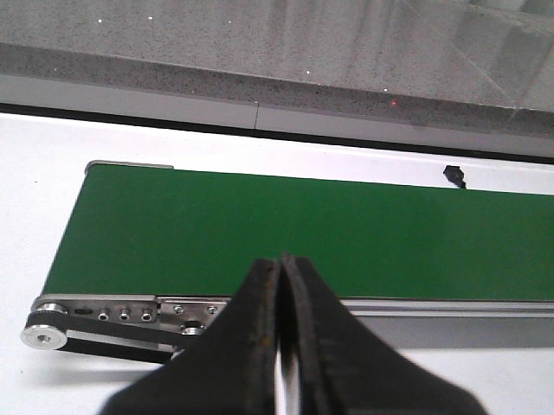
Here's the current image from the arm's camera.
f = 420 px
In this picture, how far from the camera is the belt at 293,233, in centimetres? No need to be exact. 38
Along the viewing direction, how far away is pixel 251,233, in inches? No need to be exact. 15
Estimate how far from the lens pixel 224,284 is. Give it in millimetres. 324
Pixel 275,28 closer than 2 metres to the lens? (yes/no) Yes.
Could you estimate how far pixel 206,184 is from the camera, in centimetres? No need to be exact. 41
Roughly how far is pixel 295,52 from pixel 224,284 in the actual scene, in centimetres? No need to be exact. 43
